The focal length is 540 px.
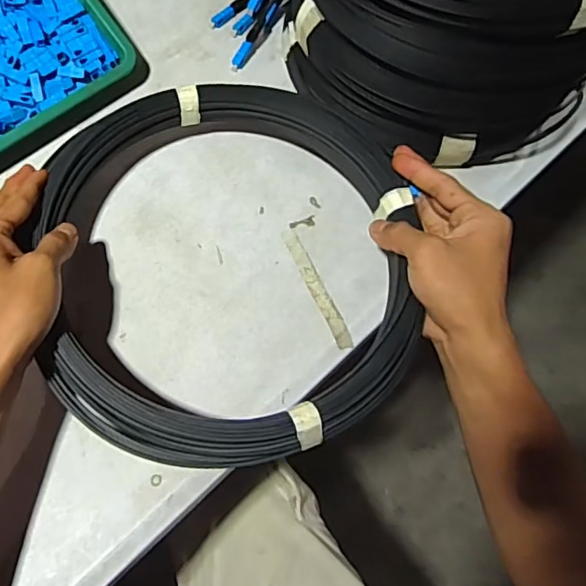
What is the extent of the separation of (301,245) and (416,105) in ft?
0.466

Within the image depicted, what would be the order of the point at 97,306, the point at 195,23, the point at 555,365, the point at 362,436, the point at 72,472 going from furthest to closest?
the point at 555,365, the point at 362,436, the point at 195,23, the point at 97,306, the point at 72,472

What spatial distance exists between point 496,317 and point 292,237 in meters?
0.163

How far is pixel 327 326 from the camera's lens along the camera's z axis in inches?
16.70

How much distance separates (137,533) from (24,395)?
0.385 feet

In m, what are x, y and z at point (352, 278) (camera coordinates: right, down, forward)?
(0.044, -0.013, 0.442)

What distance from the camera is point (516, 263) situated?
1444mm

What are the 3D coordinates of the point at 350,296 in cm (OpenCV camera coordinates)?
(4.2, 0.1, 43.6)

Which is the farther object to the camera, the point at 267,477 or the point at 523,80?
the point at 267,477

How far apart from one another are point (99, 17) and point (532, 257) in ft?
4.123

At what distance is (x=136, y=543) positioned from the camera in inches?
13.83

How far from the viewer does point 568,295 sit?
130.4 cm

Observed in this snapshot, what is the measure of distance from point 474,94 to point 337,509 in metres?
0.860

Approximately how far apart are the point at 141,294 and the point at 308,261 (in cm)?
13.5

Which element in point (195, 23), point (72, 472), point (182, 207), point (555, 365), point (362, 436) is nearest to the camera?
point (72, 472)

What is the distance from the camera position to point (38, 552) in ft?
1.100

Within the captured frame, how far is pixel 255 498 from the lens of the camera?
546mm

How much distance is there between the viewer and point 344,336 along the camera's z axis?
42.5cm

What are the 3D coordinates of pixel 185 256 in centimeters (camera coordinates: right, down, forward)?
(-8.7, -3.0, 42.7)

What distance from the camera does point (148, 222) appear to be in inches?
17.05

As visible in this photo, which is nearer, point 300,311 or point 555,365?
point 300,311

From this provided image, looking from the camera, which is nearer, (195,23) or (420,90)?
(420,90)

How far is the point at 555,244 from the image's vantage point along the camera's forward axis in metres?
1.442
